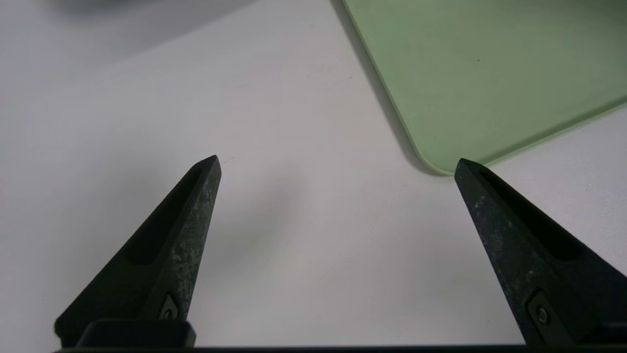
Input: What depth would a depth sensor at the camera report for the spot at [147, 257], in metres? Return JSON.
Output: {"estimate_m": 0.077}
Input: I'd like the distance from the camera to the spot at [551, 211]. Measure in metres. Return JSON.
Output: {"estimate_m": 0.258}
Input: Estimate the distance from the camera to the spot at [253, 68]. Measure in metres. Return JSON.
Output: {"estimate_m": 0.287}
